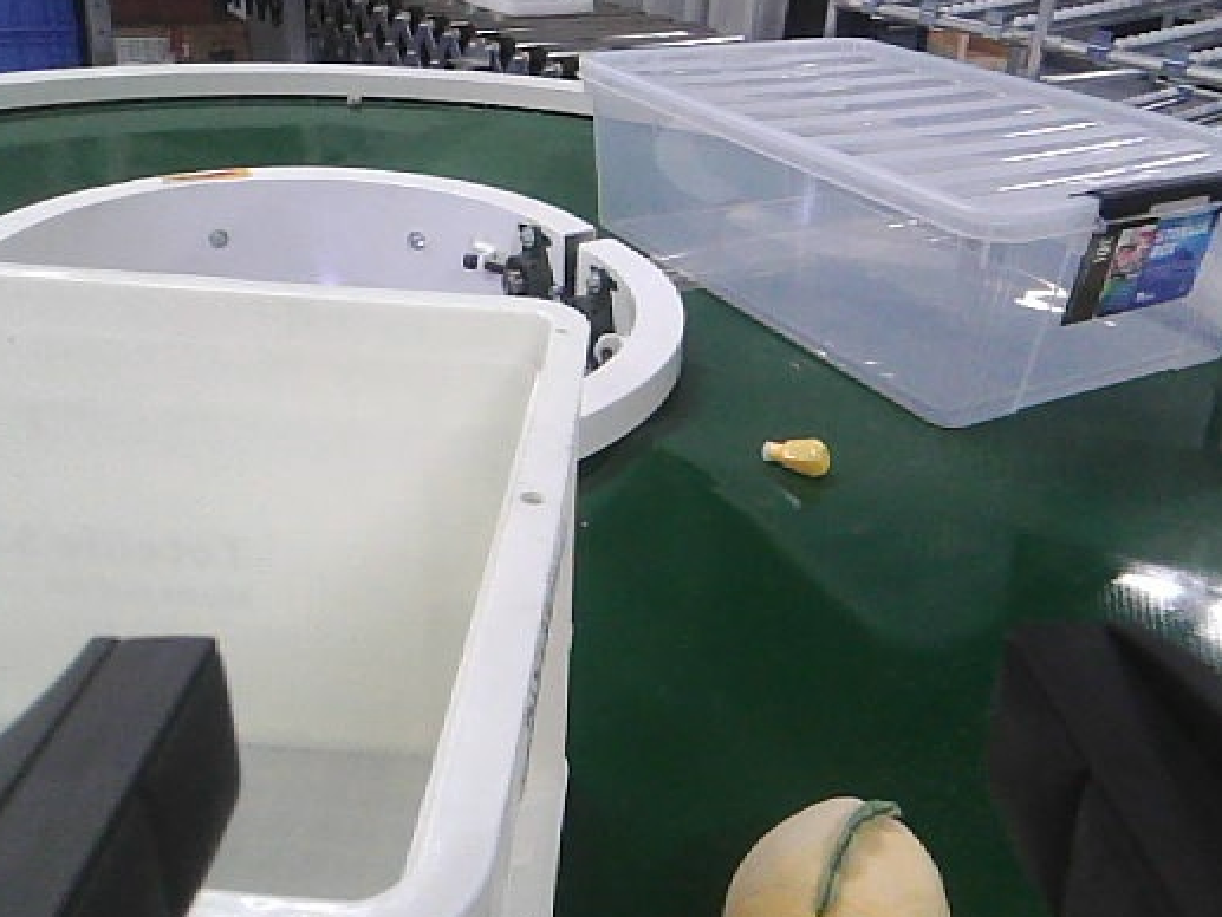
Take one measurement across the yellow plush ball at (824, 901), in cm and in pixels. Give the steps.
True span ≈ 7.6 cm
Edges: (724, 901), (949, 901)
Span in the image = 949 - 724 = 225 px
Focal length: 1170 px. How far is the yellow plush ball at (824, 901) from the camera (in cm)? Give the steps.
Distance from the camera = focal length * true span / span in the image = 1170 * 7.6 / 225 = 39.5 cm
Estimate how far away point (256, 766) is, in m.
0.50
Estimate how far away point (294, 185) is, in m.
1.18
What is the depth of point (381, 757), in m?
0.52
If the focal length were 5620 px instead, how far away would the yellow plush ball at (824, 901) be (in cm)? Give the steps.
Distance from the camera = focal length * true span / span in the image = 5620 * 7.6 / 225 = 189.8 cm
